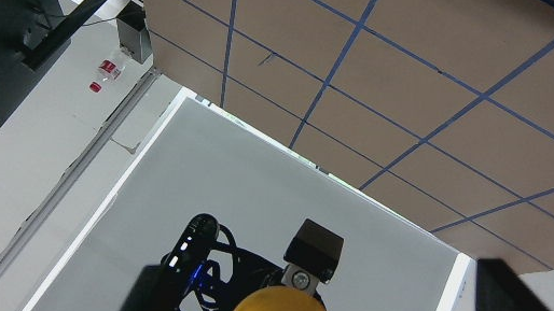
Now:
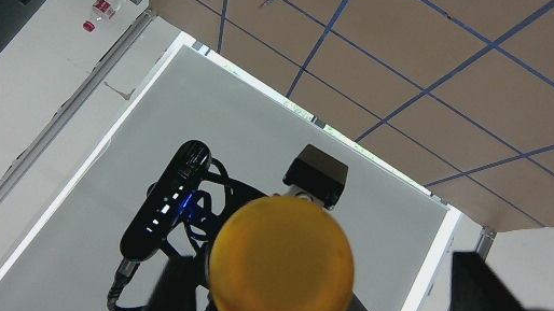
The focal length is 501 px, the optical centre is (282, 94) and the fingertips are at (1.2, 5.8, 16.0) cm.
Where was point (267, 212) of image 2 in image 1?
[267, 302]
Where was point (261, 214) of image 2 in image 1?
[262, 307]
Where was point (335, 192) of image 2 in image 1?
[331, 267]
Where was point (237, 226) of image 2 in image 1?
out of view
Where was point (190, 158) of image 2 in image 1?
[199, 230]
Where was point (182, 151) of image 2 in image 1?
[192, 224]
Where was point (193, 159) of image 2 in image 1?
[202, 231]
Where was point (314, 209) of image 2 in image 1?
[305, 297]
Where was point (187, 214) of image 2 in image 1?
[197, 283]
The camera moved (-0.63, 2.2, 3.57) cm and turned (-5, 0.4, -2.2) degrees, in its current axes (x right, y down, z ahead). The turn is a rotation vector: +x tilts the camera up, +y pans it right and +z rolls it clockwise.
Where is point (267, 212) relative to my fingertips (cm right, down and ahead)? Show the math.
In image 1: (267, 302)
Lens distortion: small
With the camera's turn undone = (267, 302) rotated by (5, -0.4, 2.2) degrees = (257, 252)
Parallax in y = 252 - 212 = 40 px
Pixels from centre = 252 - 94 = 158 px
Depth = (focal length * move down - pixels from centre * move ahead) / parallax = (501 * 2.2 - 158 * 3.57) / 40 = (1102.2 - 564.06) / 40 = 538.14 / 40 = 13.5 cm
Right of the camera = (x - centre x) * depth / focal length = (267 - 282) * 13.5 / 501 = -0.4 cm
Down from the camera = (y - centre y) * depth / focal length = (212 - 94) * 13.5 / 501 = 3.2 cm
From the fingertips = (right, down, depth) - fingertips = (-0.4, 3.2, 13.5) - (1.2, 5.8, 16.0) = (-1.6, -2.6, -2.5) cm
Between the fingers? no
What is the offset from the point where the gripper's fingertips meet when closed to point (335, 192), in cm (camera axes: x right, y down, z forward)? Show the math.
In image 1: (331, 267)
Lens distortion: small
With the camera's turn undone = (331, 267) rotated by (5, -0.4, 2.2) degrees = (321, 221)
Parallax in y = 221 - 192 = 29 px
Pixels from centre = 221 - 94 = 127 px
Depth = (focal length * move down - pixels from centre * move ahead) / parallax = (501 * 2.2 - 127 * 3.57) / 29 = (1102.2 - 453.39) / 29 = 648.81 / 29 = 22.4 cm
Right of the camera = (x - centre x) * depth / focal length = (335 - 282) * 22.4 / 501 = 2.4 cm
Down from the camera = (y - centre y) * depth / focal length = (192 - 94) * 22.4 / 501 = 4.4 cm
From the fingertips = (right, down, depth) - fingertips = (2.4, 4.4, 22.4) - (1.2, 5.8, 16.0) = (1.2, -1.4, 6.4) cm
Between the fingers? no
